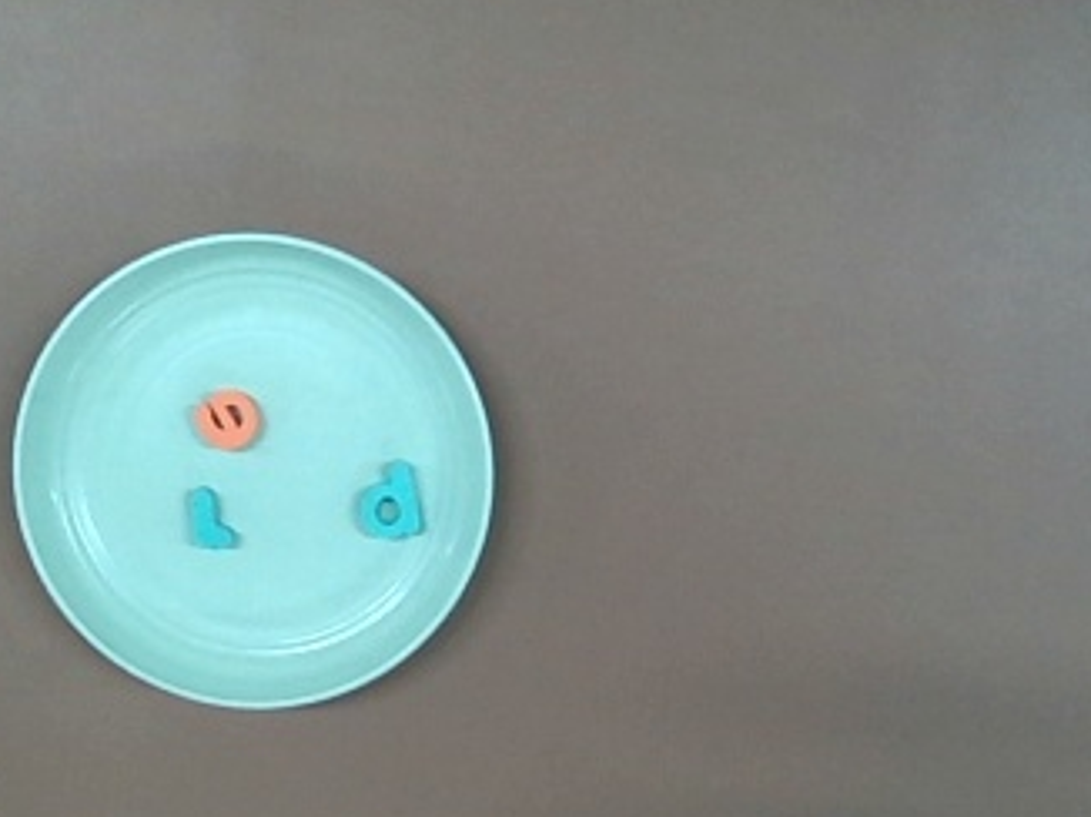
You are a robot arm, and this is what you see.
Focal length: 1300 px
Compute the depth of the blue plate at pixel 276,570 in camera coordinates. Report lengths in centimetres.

56.3

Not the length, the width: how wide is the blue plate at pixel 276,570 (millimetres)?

199

